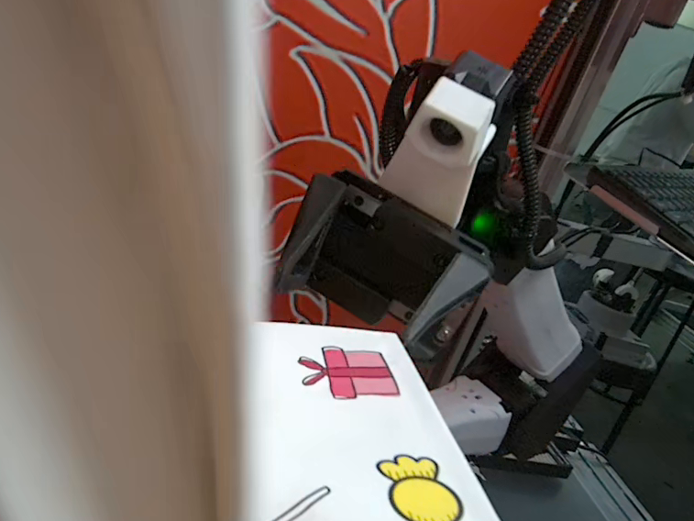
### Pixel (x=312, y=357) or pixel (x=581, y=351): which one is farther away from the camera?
Checking pixel (x=312, y=357) against pixel (x=581, y=351), the farther from the camera turns out to be pixel (x=581, y=351).

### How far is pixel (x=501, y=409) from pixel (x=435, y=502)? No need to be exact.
The distance of pixel (x=501, y=409) from pixel (x=435, y=502) is about 550 millimeters.

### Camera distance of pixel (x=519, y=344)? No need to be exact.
In camera coordinates, pixel (x=519, y=344) has a depth of 635 millimeters.

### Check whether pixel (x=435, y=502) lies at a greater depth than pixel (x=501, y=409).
nope

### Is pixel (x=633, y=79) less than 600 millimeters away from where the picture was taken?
nope

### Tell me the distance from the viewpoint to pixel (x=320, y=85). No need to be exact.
The range from the camera to pixel (x=320, y=85) is 729 millimeters.

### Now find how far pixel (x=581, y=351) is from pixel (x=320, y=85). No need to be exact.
The distance of pixel (x=320, y=85) from pixel (x=581, y=351) is about 388 millimeters.

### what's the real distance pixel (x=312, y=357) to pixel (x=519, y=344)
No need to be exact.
distance from pixel (x=312, y=357) to pixel (x=519, y=344) is roughly 465 millimeters

